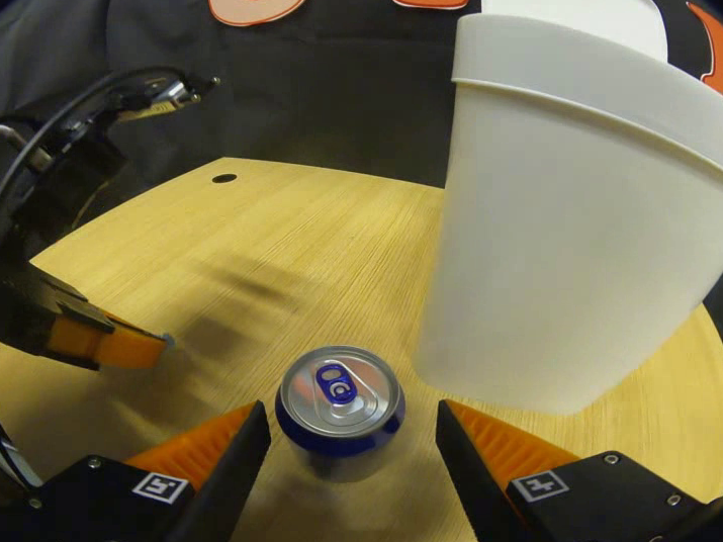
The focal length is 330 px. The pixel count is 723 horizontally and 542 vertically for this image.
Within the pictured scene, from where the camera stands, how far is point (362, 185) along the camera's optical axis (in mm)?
576

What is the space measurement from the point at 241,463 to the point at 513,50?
213 mm

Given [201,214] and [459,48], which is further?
[201,214]

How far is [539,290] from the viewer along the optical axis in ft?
0.498

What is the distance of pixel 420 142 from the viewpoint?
522mm

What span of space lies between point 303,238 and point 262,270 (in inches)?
3.40

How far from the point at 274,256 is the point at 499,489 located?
36.4 cm

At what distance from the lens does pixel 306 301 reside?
0.324 metres

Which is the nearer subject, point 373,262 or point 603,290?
point 603,290

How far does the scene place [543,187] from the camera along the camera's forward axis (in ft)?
0.396

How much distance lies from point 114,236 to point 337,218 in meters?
0.380

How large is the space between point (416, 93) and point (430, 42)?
0.108 metres

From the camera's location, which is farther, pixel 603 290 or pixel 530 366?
pixel 530 366

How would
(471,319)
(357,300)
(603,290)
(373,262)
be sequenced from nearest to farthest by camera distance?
(603,290), (471,319), (357,300), (373,262)

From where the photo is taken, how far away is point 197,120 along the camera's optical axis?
0.590 metres

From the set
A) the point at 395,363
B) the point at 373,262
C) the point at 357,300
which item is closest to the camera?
the point at 395,363

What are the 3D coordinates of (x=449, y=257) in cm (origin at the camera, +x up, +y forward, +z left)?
(0.9, 17.9, -5.0)

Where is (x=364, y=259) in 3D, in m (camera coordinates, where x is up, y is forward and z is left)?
(0.016, 0.387, -0.004)

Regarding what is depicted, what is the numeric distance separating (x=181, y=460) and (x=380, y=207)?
471 millimetres

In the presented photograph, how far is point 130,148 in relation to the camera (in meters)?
0.556

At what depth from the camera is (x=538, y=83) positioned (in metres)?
0.094

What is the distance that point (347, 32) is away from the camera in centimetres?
39.4

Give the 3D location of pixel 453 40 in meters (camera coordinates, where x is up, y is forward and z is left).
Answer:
(0.390, 0.350, -0.142)
